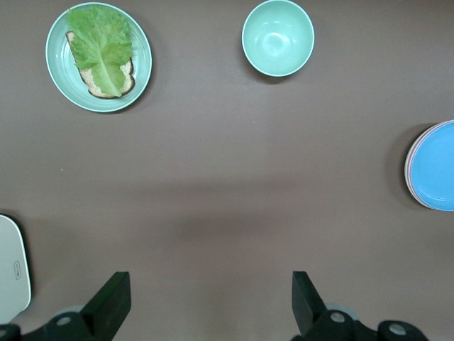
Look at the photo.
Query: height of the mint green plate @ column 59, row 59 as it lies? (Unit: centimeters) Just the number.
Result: 1.7
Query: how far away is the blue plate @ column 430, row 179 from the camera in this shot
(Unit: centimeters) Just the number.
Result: 60.8
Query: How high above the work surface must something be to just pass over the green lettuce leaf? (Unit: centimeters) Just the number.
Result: 3.9
